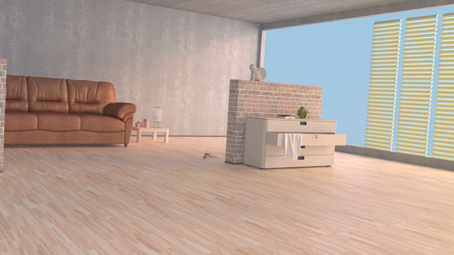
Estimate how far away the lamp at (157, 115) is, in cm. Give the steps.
Edges: (156, 107), (156, 122)
True span: about 26.8 cm
Span in pixels = 122 - 107 = 15 px
Focal length: about 480 px
Distance from the camera = focal length * true span / span in pixels = 480 * 26.8 / 15 = 857.6 cm
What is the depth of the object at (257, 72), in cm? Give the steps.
Edges: (253, 64), (253, 80)
True span: about 21.6 cm
Span in pixels = 80 - 64 = 16 px
Distance from the camera = focal length * true span / span in pixels = 480 * 21.6 / 16 = 648.0 cm
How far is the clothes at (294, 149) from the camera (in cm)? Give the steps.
Edges: (295, 133), (295, 161)
True span: about 32.8 cm
Span in pixels = 161 - 133 = 28 px
Distance from the camera = focal length * true span / span in pixels = 480 * 32.8 / 28 = 562.3 cm
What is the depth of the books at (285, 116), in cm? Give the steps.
Edges: (276, 115), (295, 117)
True span: about 23.4 cm
Span in pixels = sqrt((295 - 276)^2 + (117 - 115)^2) = 19 px
Distance from the camera = focal length * true span / span in pixels = 480 * 23.4 / 19 = 591.2 cm
